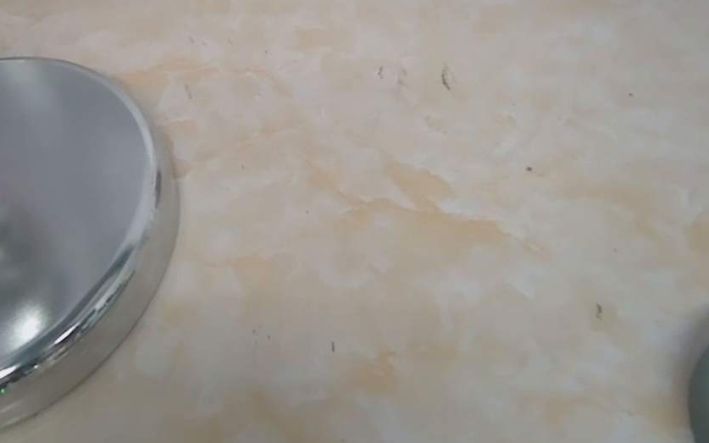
Depth reading at the spot at [600, 290]? Estimated at 21.0 centimetres.
Which of the spot at [650, 417] and the spot at [191, 141] is at the front, depth-wise? That's the spot at [650, 417].
What's the camera depth reading for the spot at [209, 257]? Looks like 19.7 centimetres.
Which lies at a shorter distance from the camera: the spot at [553, 163] or the spot at [222, 374]? The closer one is the spot at [222, 374].
How far is the spot at [330, 272] from me, looking through this camera? Close to 20.1 centimetres.
